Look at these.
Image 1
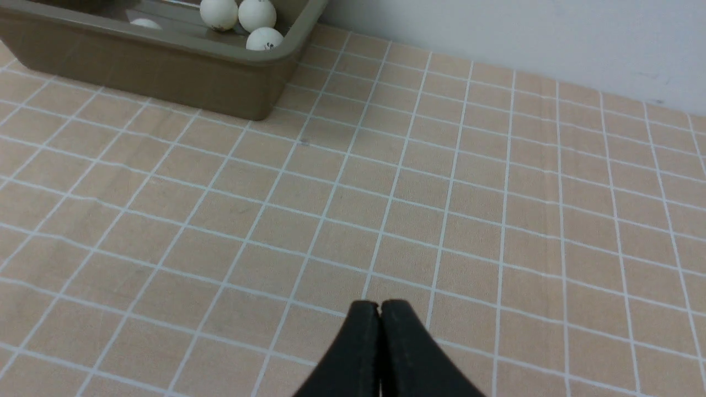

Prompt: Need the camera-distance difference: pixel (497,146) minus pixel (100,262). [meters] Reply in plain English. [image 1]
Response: About 0.129 m.

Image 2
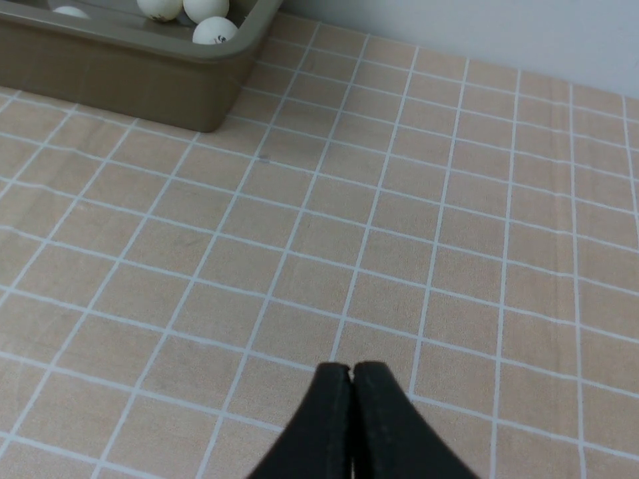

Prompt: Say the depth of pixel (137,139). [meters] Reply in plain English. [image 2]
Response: It's roughly 0.455 m from the lens.

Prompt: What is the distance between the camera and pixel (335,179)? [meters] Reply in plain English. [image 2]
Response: Somewhere near 0.447 m.

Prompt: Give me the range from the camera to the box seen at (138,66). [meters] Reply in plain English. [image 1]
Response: Somewhere near 0.432 m.

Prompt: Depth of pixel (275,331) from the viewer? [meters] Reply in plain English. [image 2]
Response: Somewhere near 0.356 m.

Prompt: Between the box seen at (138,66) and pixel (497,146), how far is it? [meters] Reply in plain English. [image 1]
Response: My estimate is 0.331 m.

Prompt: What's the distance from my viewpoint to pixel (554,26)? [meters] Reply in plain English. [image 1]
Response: About 0.528 m from the camera.

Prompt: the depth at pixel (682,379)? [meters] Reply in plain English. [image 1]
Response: Around 0.340 m.

